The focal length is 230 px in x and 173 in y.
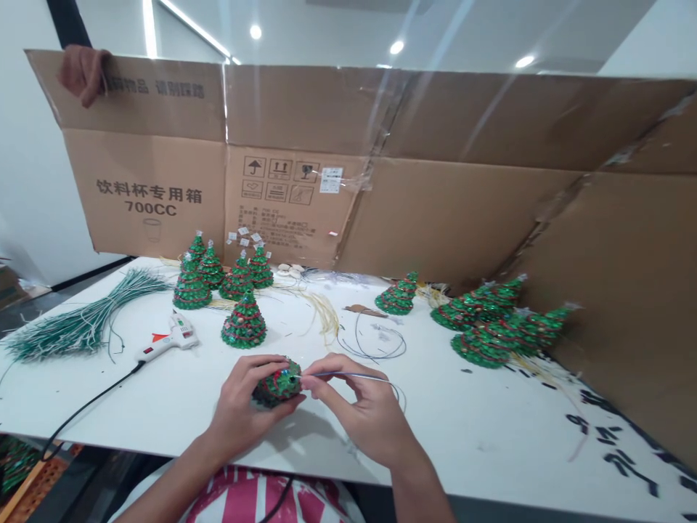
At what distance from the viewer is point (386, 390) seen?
24.8 cm

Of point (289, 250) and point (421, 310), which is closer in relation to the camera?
point (289, 250)

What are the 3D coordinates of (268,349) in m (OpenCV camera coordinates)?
(-0.168, 0.251, 0.462)

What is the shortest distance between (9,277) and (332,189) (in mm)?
2010

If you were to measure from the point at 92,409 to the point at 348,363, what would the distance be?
0.398 m

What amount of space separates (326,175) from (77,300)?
0.747 meters

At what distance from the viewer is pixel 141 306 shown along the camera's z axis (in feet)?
1.427

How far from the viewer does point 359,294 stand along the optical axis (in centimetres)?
78.7

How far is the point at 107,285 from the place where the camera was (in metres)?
0.441

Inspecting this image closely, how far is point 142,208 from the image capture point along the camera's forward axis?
1.810ft

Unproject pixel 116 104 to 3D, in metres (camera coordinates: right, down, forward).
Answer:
(-0.549, -0.518, 0.404)

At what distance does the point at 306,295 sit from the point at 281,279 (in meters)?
0.110

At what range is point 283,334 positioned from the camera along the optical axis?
0.516 meters

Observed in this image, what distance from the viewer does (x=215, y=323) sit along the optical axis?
18.91 inches

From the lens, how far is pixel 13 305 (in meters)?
0.865

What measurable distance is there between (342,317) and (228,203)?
56.0 cm

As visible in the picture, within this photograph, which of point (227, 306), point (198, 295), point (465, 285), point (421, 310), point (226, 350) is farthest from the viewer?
point (465, 285)

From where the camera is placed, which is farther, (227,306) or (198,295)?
(227,306)

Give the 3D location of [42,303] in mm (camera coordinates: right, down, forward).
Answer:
(-1895, 369, 920)

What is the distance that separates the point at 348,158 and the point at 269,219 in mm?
292

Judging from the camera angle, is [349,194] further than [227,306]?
Yes

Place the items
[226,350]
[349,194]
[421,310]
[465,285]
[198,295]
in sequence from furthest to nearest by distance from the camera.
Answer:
1. [465,285]
2. [421,310]
3. [349,194]
4. [198,295]
5. [226,350]

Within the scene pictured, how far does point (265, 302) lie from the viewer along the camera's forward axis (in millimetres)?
601
